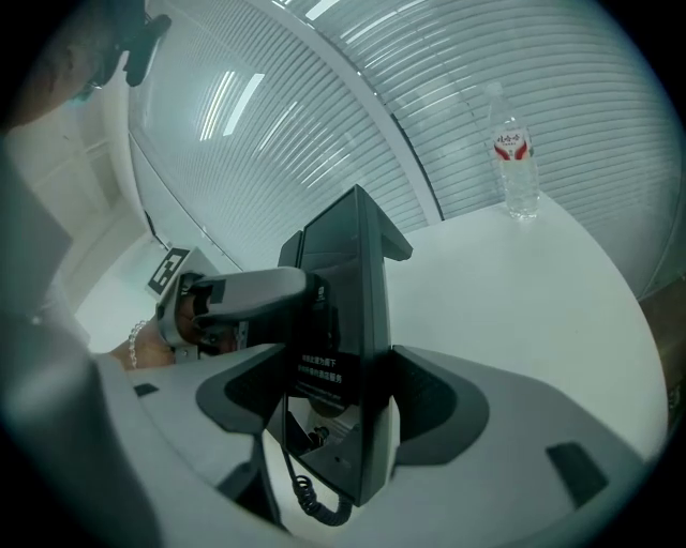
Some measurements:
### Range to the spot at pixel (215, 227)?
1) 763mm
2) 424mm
1

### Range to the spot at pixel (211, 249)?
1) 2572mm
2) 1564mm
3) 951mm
3

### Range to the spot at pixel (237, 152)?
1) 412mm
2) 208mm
1

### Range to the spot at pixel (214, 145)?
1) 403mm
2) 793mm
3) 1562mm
1

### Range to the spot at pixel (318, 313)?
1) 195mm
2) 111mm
2

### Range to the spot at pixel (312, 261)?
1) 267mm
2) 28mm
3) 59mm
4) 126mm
4

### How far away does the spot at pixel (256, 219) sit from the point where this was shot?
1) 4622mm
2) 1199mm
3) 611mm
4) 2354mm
3

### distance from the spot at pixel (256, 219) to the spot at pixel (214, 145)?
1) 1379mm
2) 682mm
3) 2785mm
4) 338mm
4

